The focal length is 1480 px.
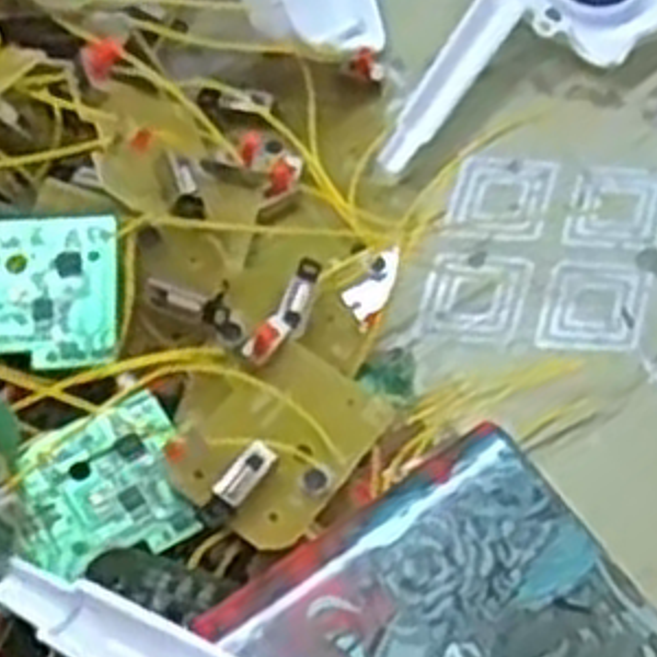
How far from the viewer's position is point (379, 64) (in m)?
0.399

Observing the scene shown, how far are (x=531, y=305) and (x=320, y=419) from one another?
72 mm

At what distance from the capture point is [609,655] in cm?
22.7

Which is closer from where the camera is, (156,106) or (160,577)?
(160,577)

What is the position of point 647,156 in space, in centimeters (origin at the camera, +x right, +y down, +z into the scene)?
(8.4, -4.5, 38.2)

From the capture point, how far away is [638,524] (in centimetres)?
33.7

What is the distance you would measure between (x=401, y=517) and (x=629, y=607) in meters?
0.039

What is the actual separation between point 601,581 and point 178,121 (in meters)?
0.165

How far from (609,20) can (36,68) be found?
0.502 ft

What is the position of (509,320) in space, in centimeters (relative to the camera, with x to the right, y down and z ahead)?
(4.4, -0.2, 36.2)

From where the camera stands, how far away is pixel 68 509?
12.10 inches

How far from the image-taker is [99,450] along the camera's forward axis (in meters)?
0.315

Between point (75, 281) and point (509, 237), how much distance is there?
0.112m

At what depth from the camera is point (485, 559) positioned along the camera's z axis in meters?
0.236

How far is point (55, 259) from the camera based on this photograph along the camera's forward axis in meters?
0.323

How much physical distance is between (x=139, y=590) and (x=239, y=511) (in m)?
0.024

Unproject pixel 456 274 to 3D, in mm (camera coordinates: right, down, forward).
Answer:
(32, -13, 368)

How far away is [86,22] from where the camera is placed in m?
0.351

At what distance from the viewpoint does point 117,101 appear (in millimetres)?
341

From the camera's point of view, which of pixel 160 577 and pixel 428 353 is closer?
pixel 160 577
